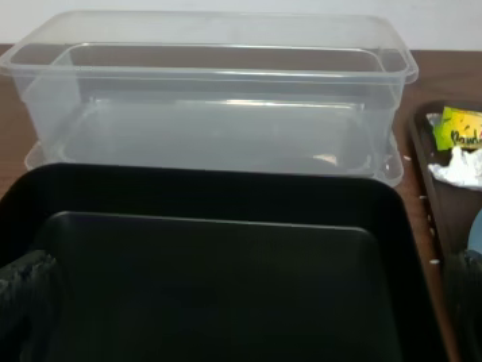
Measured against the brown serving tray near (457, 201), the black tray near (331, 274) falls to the left in the image.
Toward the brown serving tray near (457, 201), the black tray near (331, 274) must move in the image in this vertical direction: up.
